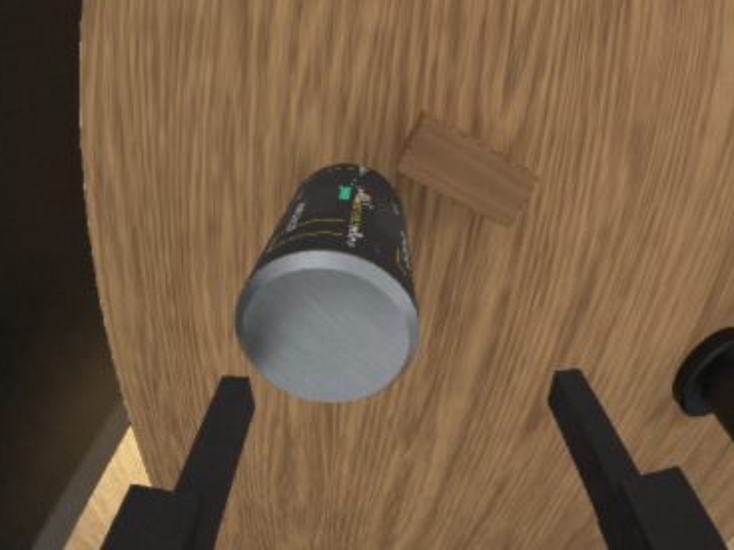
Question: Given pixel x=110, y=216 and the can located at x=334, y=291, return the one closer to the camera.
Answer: The closer one is the can located at x=334, y=291.

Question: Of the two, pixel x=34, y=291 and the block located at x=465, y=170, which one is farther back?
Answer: Pixel x=34, y=291 is further away.

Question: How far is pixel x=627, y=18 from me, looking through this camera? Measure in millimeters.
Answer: Estimated at 199 mm.

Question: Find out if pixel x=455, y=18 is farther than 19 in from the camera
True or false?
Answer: False

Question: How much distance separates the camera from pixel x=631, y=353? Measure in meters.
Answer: 0.31 m, roughly.

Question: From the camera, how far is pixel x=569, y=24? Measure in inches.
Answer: Estimated at 8 in.

